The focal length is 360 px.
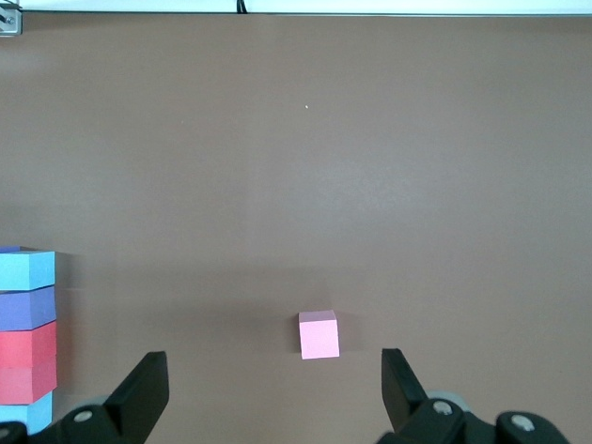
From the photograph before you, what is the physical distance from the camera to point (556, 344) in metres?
0.626

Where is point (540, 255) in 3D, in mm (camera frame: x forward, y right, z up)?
(625, 427, -59)

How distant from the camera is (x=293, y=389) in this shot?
64.0 centimetres

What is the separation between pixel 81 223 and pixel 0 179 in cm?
16.6

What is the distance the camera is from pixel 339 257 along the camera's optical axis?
0.635 metres

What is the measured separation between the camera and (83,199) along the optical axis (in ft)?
2.114

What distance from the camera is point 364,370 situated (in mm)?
636

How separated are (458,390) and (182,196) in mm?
594

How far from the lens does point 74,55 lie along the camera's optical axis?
25.24 inches

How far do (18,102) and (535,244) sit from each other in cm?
94.4

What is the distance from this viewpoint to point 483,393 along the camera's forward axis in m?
0.631

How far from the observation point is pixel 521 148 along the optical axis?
623 millimetres

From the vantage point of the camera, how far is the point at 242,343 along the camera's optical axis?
64.1cm

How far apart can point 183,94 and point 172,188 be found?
0.166 meters

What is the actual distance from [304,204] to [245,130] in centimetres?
16.4

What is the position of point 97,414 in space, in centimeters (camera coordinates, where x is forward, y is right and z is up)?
(10.4, -5.7, -5.5)

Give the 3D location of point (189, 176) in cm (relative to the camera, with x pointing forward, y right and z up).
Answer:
(63.8, -18.7, 7.9)

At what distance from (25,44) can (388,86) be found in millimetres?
643
